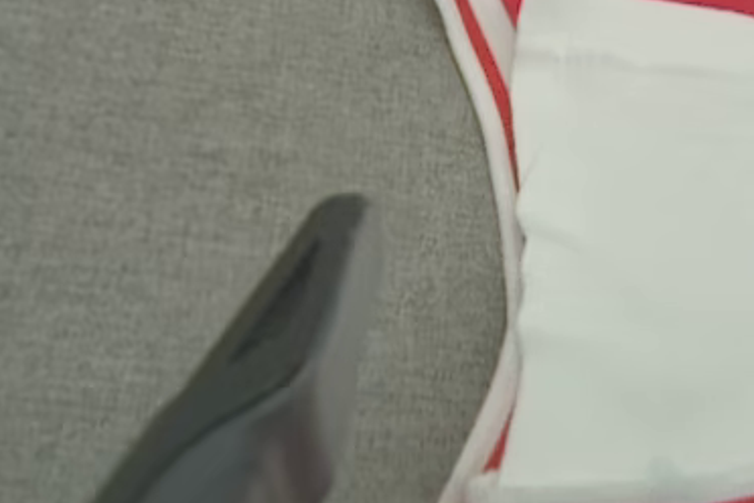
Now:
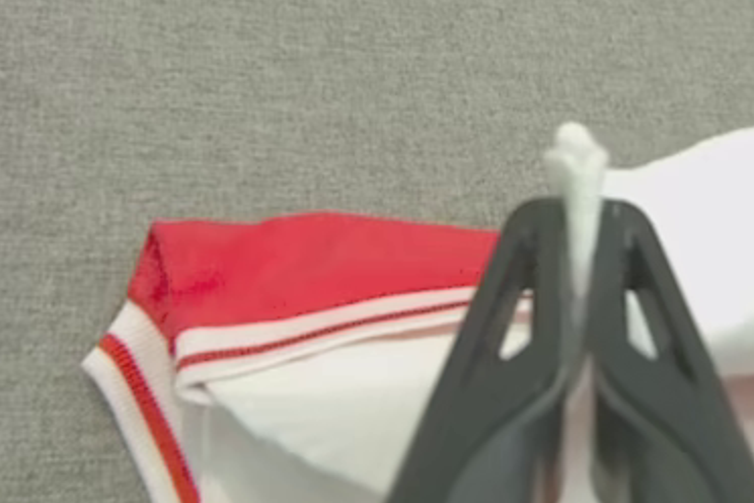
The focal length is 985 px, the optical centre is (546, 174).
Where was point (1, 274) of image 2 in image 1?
out of view
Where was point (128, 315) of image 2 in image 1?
out of view
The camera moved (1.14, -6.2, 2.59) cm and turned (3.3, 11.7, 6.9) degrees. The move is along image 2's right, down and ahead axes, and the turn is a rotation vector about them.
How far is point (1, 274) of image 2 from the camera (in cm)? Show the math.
Match in image 1: out of view, so can't triangulate
Depth ≈ 19.3 cm
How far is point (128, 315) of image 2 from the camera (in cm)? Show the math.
Match in image 1: out of view, so can't triangulate
Depth ≈ 19.1 cm
